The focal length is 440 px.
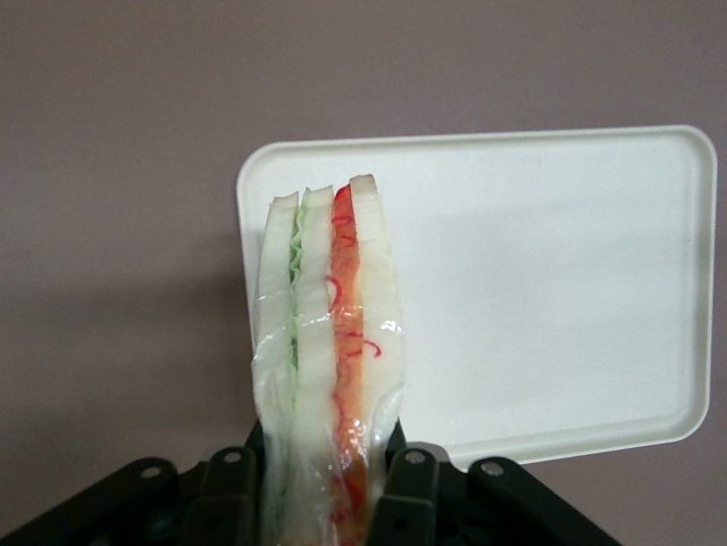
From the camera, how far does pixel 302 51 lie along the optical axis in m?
0.32

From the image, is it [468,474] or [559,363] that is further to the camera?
[559,363]

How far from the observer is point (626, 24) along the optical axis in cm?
34.6

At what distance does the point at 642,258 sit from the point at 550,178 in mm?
109

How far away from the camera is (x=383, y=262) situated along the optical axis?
158 millimetres

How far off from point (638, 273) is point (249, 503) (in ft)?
1.24

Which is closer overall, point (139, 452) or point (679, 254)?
point (139, 452)

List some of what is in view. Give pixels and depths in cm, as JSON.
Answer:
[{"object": "wrapped sandwich", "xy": [329, 354], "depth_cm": 13.4}, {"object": "cream tray", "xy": [545, 295], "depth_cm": 36.1}]

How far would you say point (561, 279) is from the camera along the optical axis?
0.36 m

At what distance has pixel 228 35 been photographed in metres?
0.31

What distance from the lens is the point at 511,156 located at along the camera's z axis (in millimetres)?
345

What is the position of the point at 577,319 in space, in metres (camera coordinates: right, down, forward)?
(0.177, 0.034, 0.367)

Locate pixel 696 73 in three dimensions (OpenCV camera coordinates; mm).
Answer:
(270, -168, 358)

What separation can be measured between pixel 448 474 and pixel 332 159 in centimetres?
25.7

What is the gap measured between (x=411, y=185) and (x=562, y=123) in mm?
133

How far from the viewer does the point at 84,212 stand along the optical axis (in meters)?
0.31

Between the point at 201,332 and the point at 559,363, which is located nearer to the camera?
the point at 201,332

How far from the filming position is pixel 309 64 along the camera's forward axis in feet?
1.04
